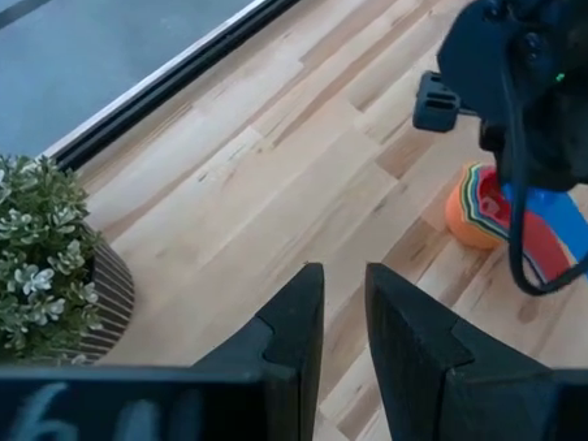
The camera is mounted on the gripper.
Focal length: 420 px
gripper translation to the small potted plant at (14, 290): 180 mm left, 70 mm down, 112 mm forward
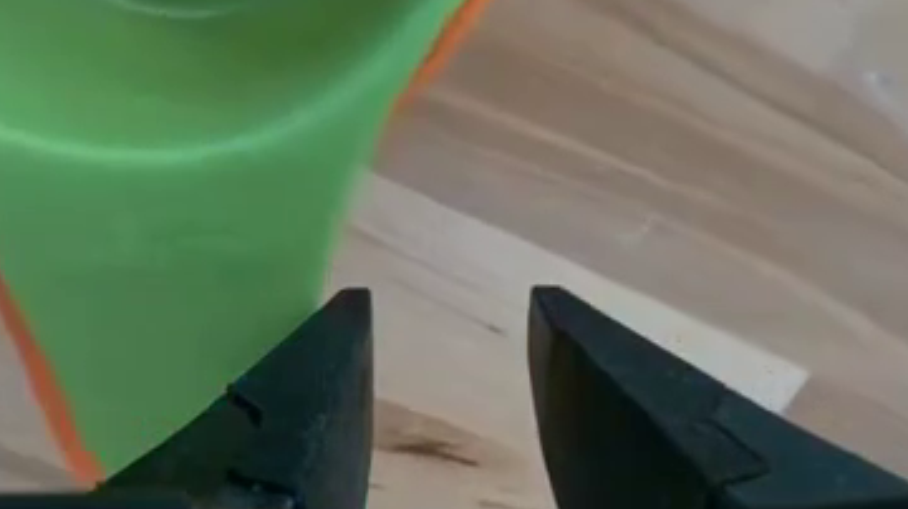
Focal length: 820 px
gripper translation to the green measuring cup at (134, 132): 40 mm left, 28 mm up, 4 mm back
